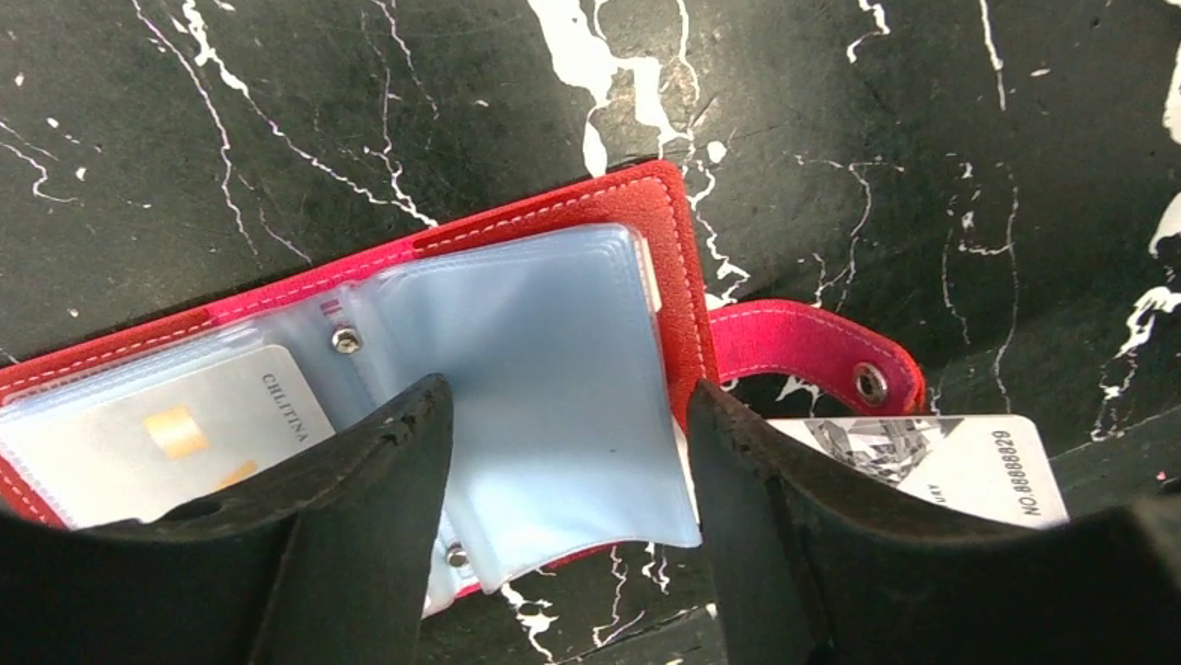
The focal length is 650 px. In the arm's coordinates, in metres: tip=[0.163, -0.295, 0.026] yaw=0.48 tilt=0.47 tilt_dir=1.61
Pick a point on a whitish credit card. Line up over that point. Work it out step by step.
Whitish credit card: at (121, 457)
Spot straight below the gripper: (566, 386)
Gap right in the image: about -0.096 m
Gap up in the image: about -0.007 m
Image right, in the arm's axes = (cos(yaw), sin(yaw)) = (cos(0.48), sin(0.48)) = (0.887, 0.462)
Image up, in the arm's axes = (-sin(yaw), cos(yaw)) = (-0.462, 0.887)
Move = gap right * image right + gap up * image up = -0.096 * (0.887, 0.462) + (-0.007) * (-0.462, 0.887) = (-0.082, -0.051) m
New position = tip + move = (0.163, -0.295) + (-0.082, -0.051) = (0.081, -0.346) m
Length of the move = sqrt((-0.082)^2 + (-0.051)^2) = 0.097 m
Already lined up (within 0.02 m)? 0.097 >= 0.02, so no
